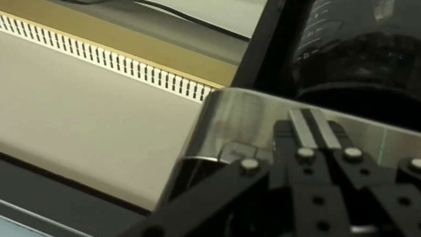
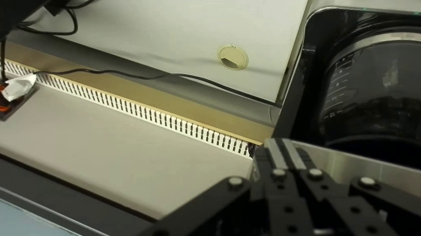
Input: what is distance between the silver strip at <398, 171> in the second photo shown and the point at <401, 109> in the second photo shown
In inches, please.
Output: 3.8
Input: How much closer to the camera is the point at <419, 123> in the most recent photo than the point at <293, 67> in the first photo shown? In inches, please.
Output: 1.8
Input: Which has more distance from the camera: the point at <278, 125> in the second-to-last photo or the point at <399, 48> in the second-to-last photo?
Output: point at <399, 48> in the second-to-last photo
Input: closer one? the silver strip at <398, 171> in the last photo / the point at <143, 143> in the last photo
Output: silver strip at <398, 171> in the last photo
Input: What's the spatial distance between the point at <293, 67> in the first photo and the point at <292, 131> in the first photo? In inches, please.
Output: 5.3
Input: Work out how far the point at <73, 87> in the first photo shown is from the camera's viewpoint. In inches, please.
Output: 27.8
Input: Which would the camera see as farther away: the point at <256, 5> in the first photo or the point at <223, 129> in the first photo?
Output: point at <256, 5> in the first photo
